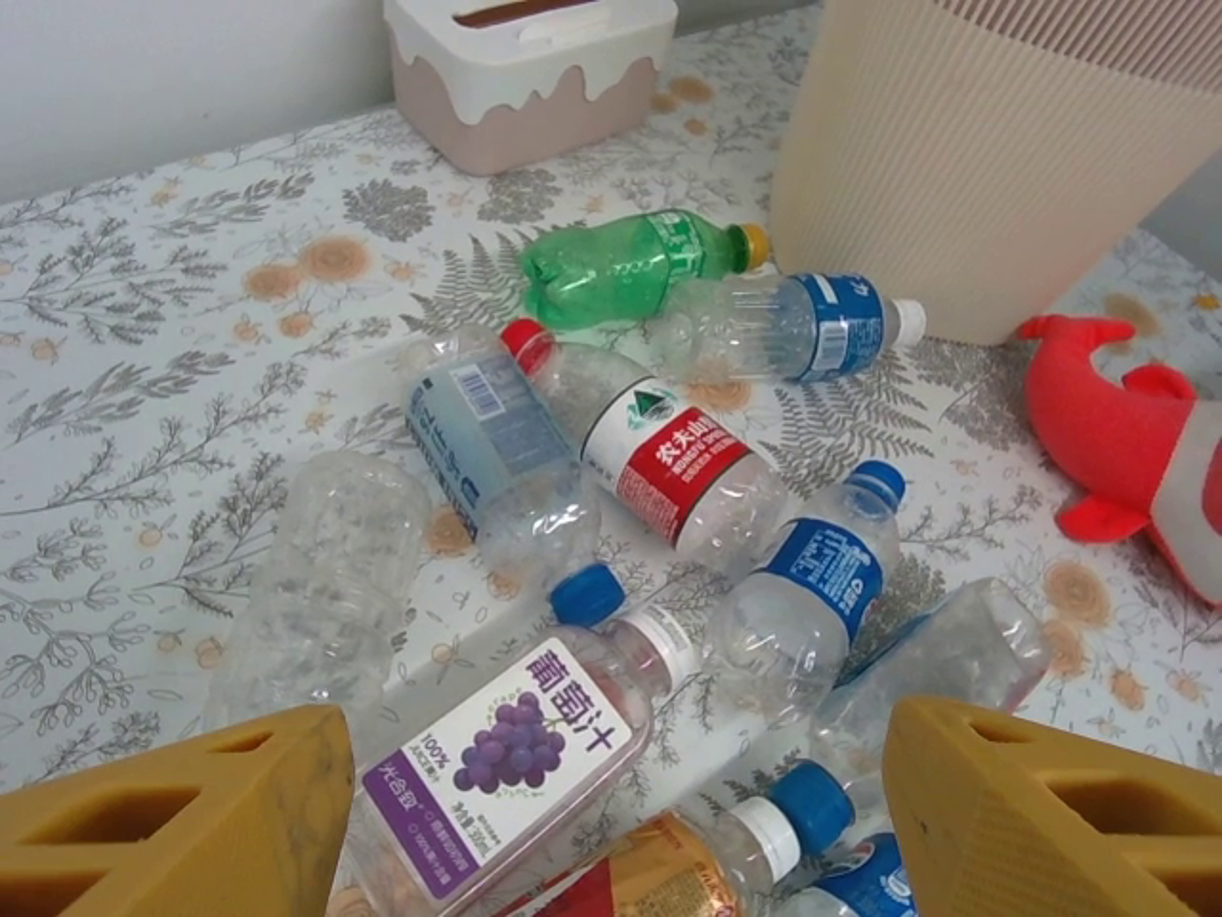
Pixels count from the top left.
Splitting the image with a vertical line between the grape-label bottle located at (506, 765) and the blue-label bottle located at (802, 325), is the blue-label bottle located at (802, 325) in the right or left part?
A) left B) right
B
When rendering a z-buffer whose values increase with distance from the camera, which has the larger value, the grape-label bottle located at (506, 765) or the green bottle located at (631, 268)?
A) the grape-label bottle B) the green bottle
B
If depth keying removed only the more distant of the grape-label bottle located at (506, 765) and the blue-label bottle located at (802, 325), would the blue-label bottle located at (802, 325) stay in the picture?
A) yes B) no
B
Looking at this photo, which side of the grape-label bottle located at (506, 765) holds the blue-label bottle located at (802, 325), left or right?
A) left B) right
B
